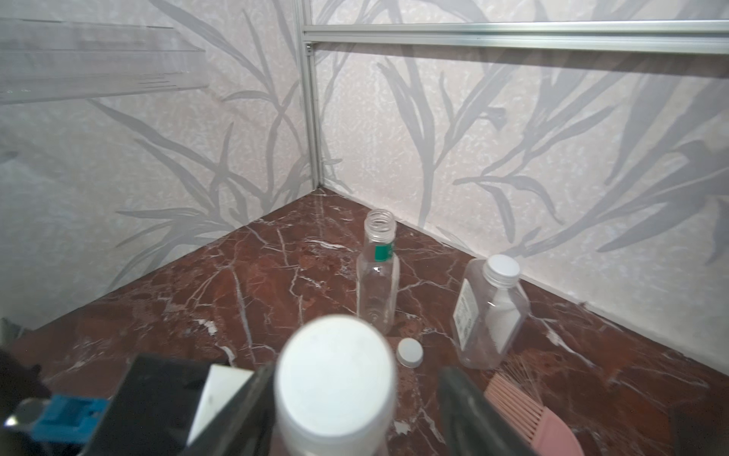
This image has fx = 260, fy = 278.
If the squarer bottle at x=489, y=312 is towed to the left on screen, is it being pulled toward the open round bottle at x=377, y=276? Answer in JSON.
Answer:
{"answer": "yes"}
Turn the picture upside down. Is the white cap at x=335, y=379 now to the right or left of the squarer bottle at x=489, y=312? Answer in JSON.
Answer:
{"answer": "right"}
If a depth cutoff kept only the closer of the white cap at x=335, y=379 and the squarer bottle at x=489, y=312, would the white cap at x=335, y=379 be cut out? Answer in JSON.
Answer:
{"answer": "no"}
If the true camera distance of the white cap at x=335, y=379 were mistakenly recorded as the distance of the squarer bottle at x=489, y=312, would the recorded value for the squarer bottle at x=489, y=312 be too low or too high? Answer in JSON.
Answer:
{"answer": "too low"}
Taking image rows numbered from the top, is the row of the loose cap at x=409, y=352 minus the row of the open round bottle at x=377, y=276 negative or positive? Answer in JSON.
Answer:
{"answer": "positive"}
